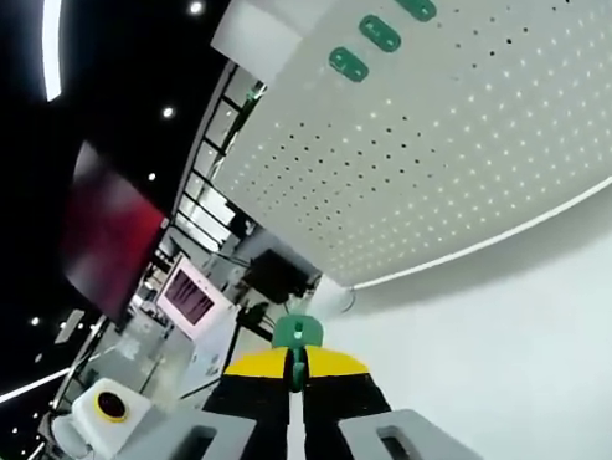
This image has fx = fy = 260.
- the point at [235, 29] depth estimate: 208.8 centimeters
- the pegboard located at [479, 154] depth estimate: 24.7 centimeters
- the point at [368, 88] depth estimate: 24.9 centimeters
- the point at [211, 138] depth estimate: 432.7 centimeters
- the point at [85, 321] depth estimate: 424.0 centimeters
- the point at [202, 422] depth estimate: 5.0 centimeters
